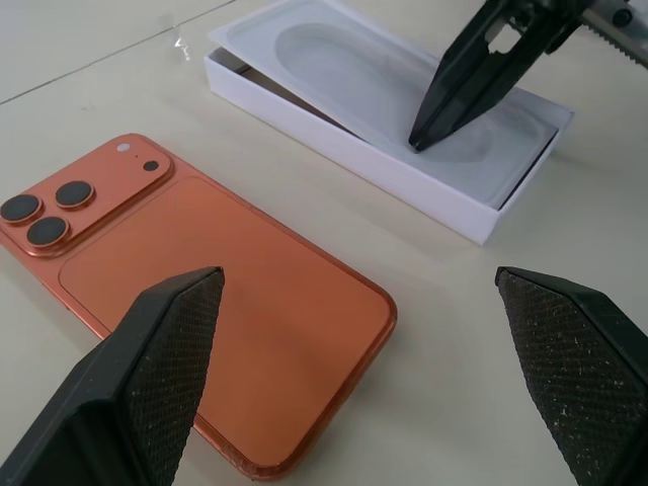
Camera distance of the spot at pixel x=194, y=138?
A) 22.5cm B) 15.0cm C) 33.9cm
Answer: A)
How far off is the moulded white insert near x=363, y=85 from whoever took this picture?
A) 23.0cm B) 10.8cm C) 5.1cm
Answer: A)
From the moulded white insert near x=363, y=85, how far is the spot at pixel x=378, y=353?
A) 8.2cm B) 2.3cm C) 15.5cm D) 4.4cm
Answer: C)
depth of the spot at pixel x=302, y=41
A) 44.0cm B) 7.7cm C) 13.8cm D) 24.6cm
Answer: D)
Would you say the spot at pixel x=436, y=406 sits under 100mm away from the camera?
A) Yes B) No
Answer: B)
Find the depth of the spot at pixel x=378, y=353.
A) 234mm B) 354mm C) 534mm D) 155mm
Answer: D)
